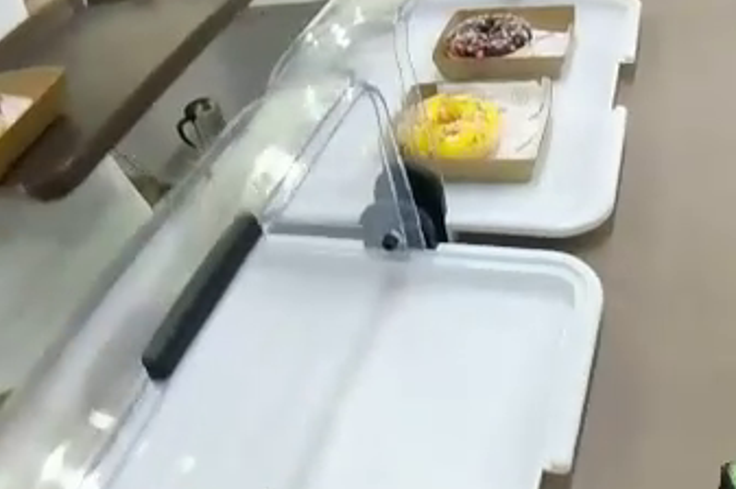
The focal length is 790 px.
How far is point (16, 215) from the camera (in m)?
0.726
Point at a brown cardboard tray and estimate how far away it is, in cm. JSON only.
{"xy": [507, 167], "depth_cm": 65.6}
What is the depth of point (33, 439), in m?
0.296
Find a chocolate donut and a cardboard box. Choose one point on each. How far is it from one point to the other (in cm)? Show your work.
Chocolate donut: pixel (488, 36), depth ≈ 81.0 cm
Cardboard box: pixel (523, 64), depth ≈ 78.5 cm
Gap in the image plane ≈ 5.0 cm
Depth gap = 81.0 − 78.5 = 2.5 cm
Total distance = √(gap in the image plane² + depth gap²) = √(5.0² + 2.5²) = 5.6 cm
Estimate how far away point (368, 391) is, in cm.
52.5
